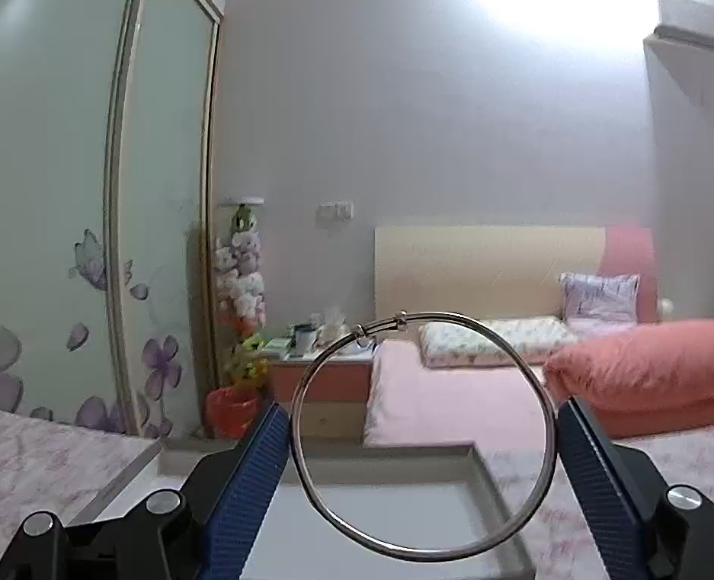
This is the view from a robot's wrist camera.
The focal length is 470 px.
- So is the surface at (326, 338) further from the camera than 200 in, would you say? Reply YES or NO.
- NO
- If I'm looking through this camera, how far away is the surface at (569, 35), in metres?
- 2.147 m
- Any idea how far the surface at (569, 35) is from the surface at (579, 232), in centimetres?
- 113.8 cm
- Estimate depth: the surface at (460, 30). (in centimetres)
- 220.5 cm
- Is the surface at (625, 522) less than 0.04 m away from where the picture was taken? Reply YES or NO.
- NO
